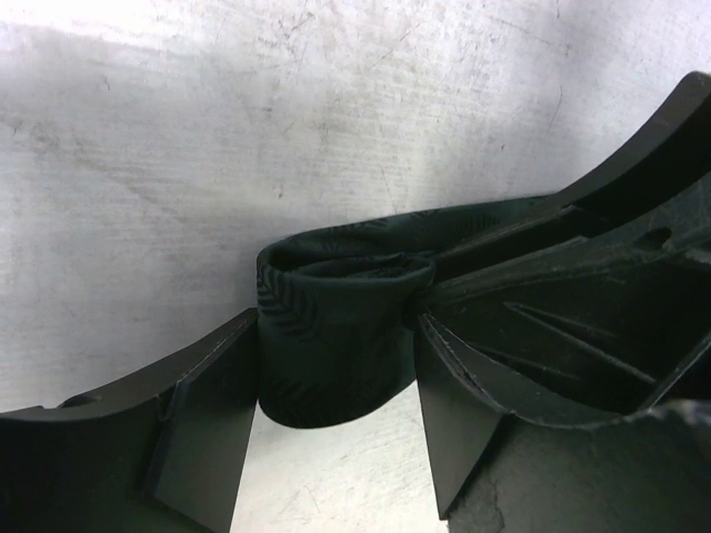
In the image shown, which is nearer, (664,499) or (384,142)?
(664,499)

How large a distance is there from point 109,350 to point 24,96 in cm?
7.0

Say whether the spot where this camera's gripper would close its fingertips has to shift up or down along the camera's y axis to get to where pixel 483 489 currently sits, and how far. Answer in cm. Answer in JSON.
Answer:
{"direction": "down", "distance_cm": 1.8}

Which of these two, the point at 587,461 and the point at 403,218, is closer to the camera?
the point at 587,461

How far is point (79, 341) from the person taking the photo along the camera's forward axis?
4.85 inches

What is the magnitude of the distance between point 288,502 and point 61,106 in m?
0.176

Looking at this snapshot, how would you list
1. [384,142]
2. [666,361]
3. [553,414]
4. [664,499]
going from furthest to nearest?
[384,142] > [666,361] > [553,414] > [664,499]

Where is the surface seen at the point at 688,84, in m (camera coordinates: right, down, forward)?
(0.107, -0.060, 0.138)

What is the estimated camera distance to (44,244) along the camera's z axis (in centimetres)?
11.1

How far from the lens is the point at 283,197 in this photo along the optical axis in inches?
5.62

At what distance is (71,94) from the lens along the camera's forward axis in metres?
0.103

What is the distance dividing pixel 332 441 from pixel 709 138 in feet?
0.586

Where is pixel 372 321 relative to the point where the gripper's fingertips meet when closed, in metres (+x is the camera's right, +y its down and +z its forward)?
(0.011, -0.002, -0.015)

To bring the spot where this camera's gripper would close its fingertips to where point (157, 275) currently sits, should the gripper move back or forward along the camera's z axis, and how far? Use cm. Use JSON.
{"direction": "back", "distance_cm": 2.0}

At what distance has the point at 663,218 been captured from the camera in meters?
0.113

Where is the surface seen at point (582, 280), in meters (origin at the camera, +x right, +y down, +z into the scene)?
(0.066, 0.003, 0.125)

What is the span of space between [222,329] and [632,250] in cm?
11.4

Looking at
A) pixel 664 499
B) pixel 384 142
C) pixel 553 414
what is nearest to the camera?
pixel 664 499

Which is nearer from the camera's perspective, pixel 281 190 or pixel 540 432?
pixel 540 432

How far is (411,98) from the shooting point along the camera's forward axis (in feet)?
0.514

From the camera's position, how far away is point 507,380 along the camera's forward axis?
0.287ft

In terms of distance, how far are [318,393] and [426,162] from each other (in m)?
0.096

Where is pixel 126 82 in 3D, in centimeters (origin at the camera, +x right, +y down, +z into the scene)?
(-5.7, -4.7, 10.8)

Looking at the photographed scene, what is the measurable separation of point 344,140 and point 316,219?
0.028 metres

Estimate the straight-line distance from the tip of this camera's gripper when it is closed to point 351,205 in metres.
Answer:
0.042

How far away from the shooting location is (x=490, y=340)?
0.141 m

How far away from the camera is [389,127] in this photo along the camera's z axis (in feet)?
0.512
